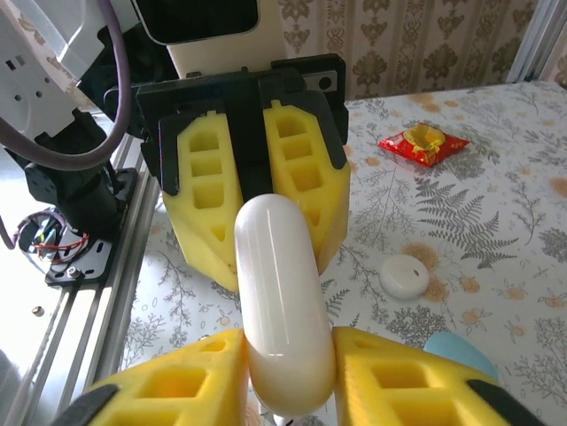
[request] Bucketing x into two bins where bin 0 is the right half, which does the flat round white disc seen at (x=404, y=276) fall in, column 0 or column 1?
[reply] column 0
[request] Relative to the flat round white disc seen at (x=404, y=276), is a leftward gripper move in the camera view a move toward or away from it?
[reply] away from
